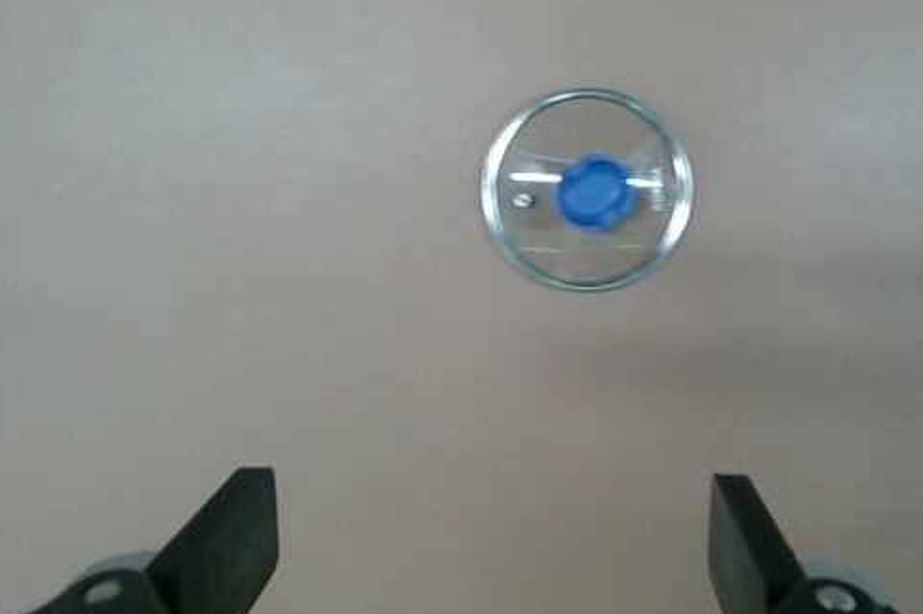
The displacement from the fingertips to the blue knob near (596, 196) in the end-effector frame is 5.3 centimetres to the right, 5.8 centimetres up and 41.9 centimetres forward.
